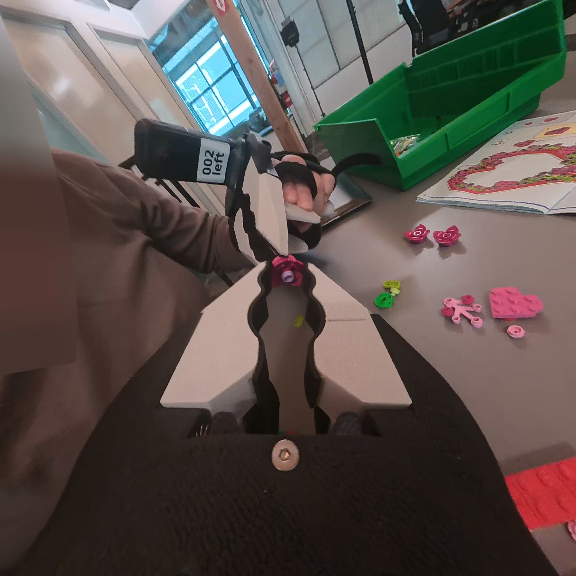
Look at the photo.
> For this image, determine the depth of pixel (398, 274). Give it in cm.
23.3 centimetres.
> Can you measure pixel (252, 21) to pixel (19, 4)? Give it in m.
Approximately 3.665 metres.
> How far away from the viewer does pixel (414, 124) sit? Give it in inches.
I'd estimate 19.8 inches.
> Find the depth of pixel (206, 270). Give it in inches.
It's roughly 17.9 inches from the lens.
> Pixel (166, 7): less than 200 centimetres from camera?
no
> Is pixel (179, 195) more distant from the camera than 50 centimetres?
yes
